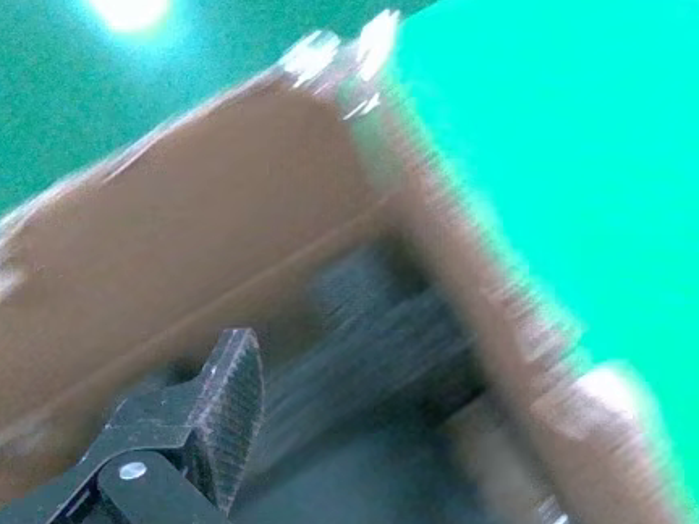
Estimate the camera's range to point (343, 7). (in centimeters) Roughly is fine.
48 cm
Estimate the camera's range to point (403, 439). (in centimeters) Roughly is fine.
40 cm
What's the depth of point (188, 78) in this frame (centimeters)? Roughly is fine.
48 cm
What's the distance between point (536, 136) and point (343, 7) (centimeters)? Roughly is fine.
15 cm
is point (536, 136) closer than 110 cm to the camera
yes
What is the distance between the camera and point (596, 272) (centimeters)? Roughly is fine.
41 cm
